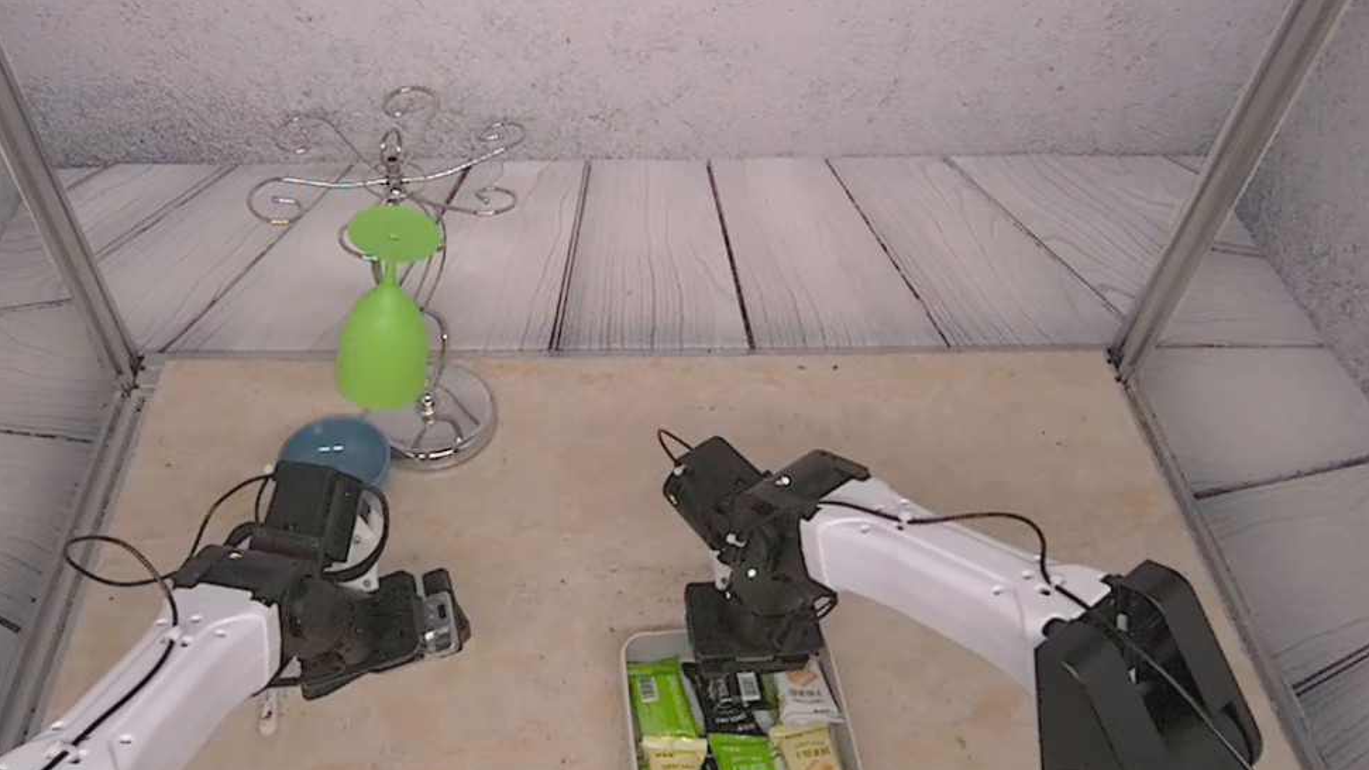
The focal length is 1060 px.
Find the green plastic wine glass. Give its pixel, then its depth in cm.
(381, 354), 90.9 cm
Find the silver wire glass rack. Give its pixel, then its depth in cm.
(451, 423), 122.1 cm
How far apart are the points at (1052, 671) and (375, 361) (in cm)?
59.5
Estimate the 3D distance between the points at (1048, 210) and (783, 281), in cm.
28.5
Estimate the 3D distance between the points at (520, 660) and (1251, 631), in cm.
72.4
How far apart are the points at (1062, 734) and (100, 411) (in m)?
1.091
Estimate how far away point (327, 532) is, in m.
0.725
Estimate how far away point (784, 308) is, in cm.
122.7
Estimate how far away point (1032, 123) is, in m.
1.052
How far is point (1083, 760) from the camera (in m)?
0.514
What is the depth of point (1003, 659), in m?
0.559
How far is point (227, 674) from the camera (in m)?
0.572
